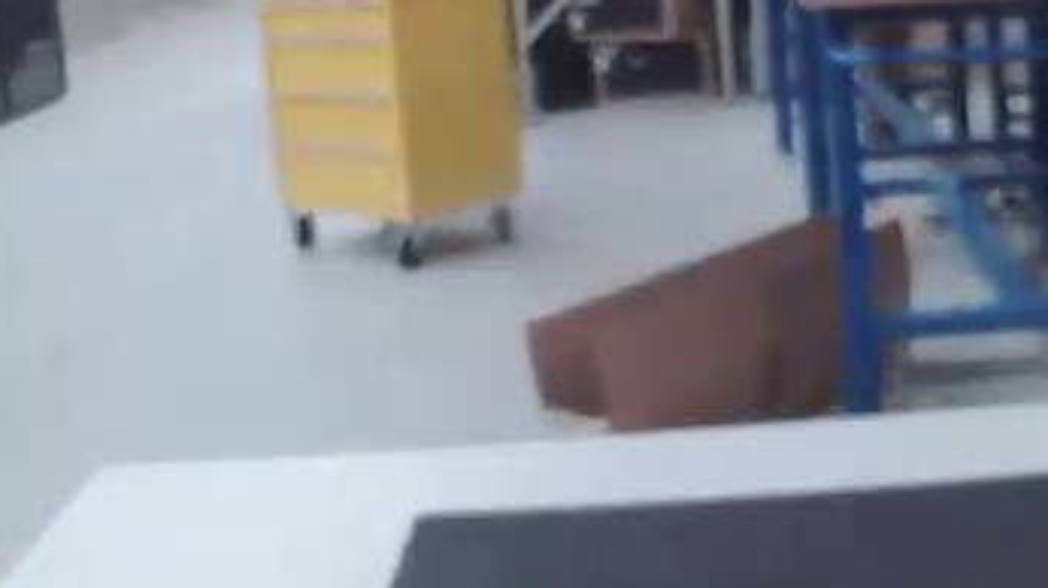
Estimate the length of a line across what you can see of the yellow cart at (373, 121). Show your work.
True size ≈ 79.4 cm
Edge pixels: (272, 131), (519, 108)
Size in the image = √((519 - 272)² + (131 - 108)²) = 248 px
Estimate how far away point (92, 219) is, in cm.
595.1
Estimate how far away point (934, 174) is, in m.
4.872
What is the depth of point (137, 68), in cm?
894.3
